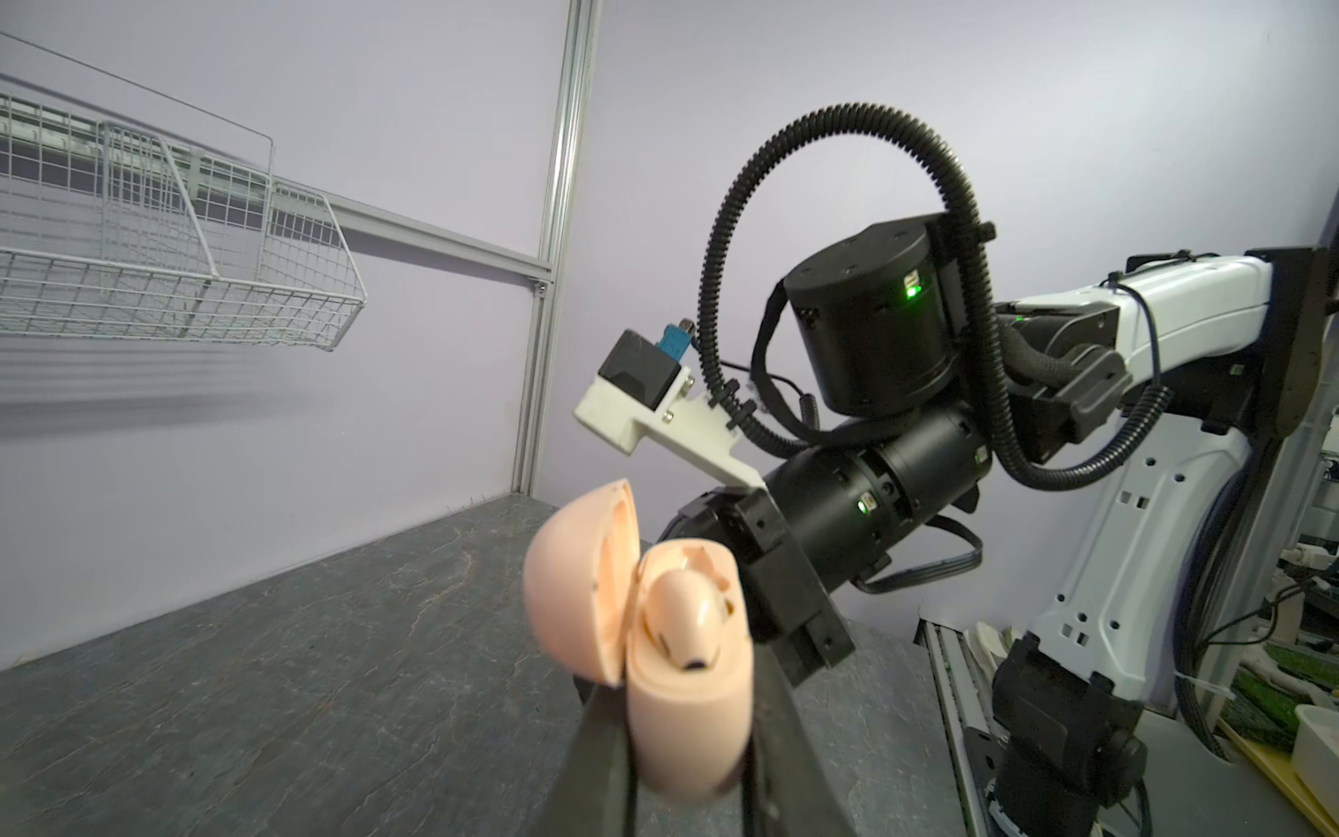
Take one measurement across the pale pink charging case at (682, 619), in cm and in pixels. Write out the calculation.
Real size: about 2.7 cm
Edges: (598, 682), (738, 578)
Size in the image = sqrt((738 - 598)^2 + (682 - 578)^2) = 174 px
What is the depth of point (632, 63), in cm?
79.5
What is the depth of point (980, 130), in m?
0.628
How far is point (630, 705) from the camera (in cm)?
7.1
